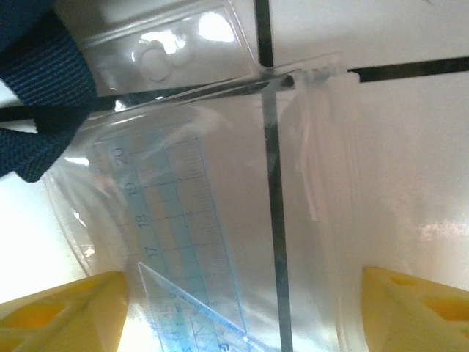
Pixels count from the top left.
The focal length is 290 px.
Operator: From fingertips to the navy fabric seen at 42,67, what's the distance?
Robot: 3.3 in.
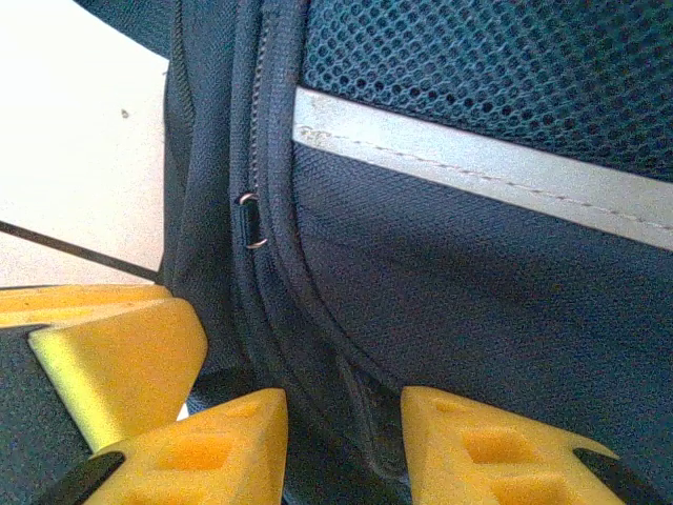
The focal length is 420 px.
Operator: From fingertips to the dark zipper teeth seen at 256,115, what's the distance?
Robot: 2.8 in.
